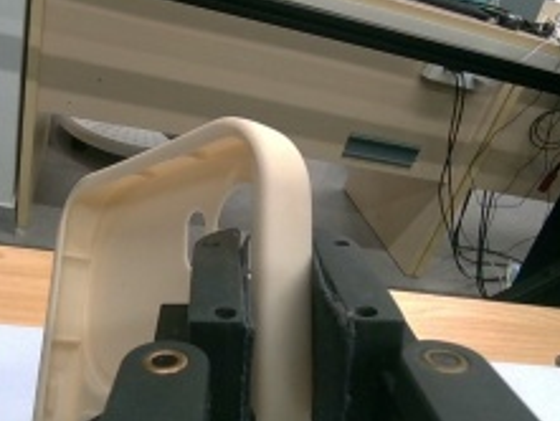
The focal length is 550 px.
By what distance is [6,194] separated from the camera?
4.248 ft

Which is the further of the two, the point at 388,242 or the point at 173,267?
the point at 388,242

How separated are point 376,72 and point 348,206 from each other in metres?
0.77

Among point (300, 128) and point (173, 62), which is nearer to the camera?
point (173, 62)

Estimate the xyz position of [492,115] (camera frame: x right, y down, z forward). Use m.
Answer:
(0.557, -0.249, 1.550)

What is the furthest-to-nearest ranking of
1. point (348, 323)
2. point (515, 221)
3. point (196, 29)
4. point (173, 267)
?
point (515, 221) > point (196, 29) > point (173, 267) > point (348, 323)

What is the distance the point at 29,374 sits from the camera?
0.24m

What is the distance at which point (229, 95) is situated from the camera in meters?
1.35

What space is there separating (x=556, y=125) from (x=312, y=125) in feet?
2.28

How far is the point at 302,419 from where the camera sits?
3.38 inches

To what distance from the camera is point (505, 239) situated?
180.2 cm

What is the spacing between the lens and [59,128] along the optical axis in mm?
1905

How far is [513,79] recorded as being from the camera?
1138 millimetres

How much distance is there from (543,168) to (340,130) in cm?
64.0

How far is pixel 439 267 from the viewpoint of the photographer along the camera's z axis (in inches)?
71.33

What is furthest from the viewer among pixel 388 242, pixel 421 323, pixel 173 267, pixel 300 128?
pixel 388 242

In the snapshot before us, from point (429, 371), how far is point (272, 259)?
3.2cm

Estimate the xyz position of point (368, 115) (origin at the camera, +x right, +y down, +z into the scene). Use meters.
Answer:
(0.222, -0.242, 1.469)

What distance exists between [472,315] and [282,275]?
0.40m

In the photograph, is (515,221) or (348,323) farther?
(515,221)

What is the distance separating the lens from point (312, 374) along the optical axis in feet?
0.29

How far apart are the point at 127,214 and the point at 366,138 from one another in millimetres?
1401

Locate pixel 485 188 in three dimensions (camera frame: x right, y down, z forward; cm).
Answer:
(58.8, -5.9, 168.3)
